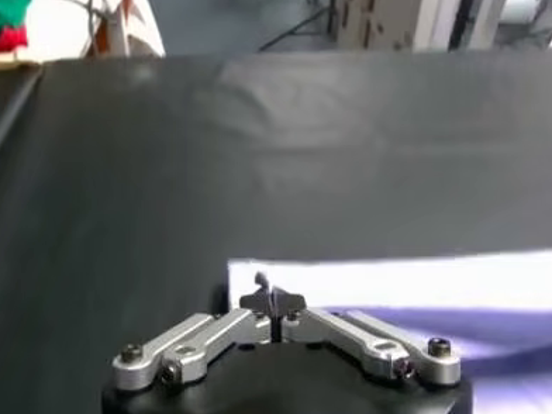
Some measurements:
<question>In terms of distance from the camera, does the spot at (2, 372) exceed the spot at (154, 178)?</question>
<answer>No</answer>
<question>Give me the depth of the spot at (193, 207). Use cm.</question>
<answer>36.7 centimeters</answer>
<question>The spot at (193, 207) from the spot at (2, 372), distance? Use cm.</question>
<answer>17.0 centimeters</answer>
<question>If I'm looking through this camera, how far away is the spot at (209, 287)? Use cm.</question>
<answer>31.1 centimeters</answer>
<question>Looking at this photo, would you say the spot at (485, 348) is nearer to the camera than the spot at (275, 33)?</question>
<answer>Yes</answer>
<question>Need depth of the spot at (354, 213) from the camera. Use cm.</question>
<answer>37.0 centimeters</answer>
